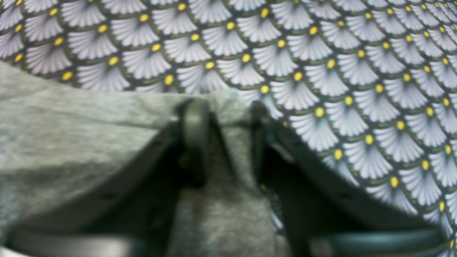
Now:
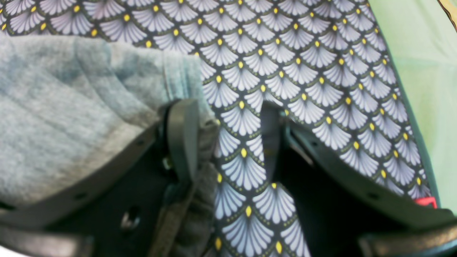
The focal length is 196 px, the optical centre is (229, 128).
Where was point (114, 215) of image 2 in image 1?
on the gripper
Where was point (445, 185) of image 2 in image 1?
out of view
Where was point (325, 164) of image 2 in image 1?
on the gripper
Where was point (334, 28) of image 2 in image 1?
out of view
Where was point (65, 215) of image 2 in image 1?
on the gripper
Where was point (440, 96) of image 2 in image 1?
out of view
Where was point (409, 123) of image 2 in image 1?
out of view
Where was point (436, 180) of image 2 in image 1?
out of view
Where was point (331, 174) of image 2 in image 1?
on the gripper
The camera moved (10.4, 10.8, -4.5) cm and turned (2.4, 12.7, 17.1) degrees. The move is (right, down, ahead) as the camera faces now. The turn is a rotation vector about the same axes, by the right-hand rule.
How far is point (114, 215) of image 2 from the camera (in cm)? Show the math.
In image 1: it moves with the camera, so can't triangulate
Depth ≈ 6.2 cm
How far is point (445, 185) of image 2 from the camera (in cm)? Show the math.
In image 1: out of view, so can't triangulate
Depth ≈ 17.2 cm
